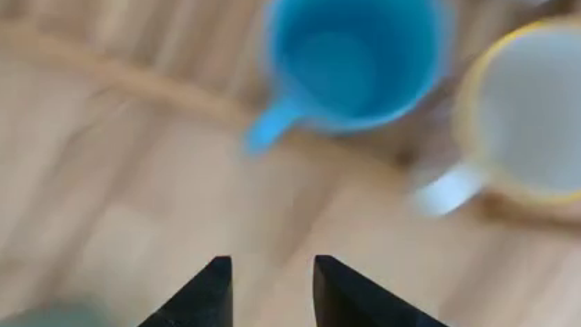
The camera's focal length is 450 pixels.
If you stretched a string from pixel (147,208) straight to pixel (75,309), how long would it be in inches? 3.5 inches.
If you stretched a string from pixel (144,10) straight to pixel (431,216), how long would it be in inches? 9.8 inches.
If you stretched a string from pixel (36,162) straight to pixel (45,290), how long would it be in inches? 3.6 inches.
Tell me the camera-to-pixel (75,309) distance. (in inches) 11.6 inches.
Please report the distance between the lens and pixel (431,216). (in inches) 13.0 inches.
